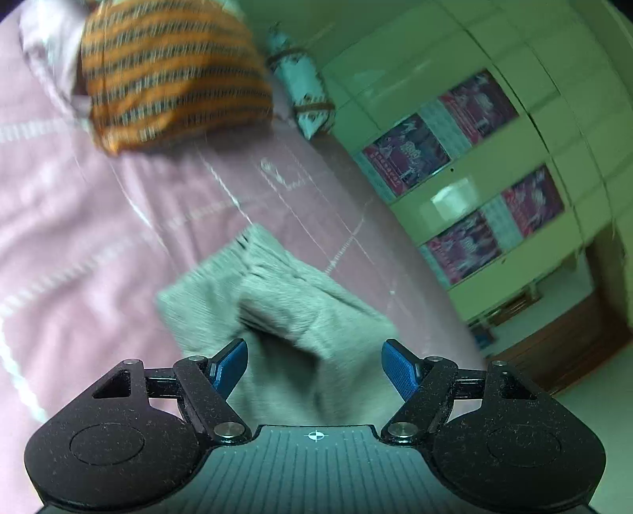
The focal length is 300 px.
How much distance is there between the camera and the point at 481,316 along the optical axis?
6.798 feet

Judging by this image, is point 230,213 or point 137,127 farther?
point 230,213

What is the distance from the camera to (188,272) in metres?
0.204

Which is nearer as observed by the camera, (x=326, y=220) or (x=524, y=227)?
(x=326, y=220)

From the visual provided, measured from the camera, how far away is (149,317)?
15.4 centimetres

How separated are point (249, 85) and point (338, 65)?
5.404 ft

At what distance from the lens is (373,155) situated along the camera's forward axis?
177.2 centimetres

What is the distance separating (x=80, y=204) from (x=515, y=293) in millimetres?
2483

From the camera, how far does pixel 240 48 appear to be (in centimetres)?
28.2

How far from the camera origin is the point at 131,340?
5.32 inches

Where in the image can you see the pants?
(292, 300)

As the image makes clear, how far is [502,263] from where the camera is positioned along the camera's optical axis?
1.861 metres

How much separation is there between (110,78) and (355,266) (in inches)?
17.63

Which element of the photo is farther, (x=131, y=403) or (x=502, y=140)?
(x=502, y=140)

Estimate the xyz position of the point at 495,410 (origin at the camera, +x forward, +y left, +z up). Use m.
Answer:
(0.061, -0.047, -0.035)

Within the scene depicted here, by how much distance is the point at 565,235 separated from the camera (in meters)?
1.620

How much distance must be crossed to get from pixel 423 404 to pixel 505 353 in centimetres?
362.4

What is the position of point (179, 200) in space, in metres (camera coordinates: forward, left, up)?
(0.237, 0.119, 0.066)

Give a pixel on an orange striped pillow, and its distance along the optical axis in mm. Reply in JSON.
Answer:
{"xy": [170, 71], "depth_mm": 205}
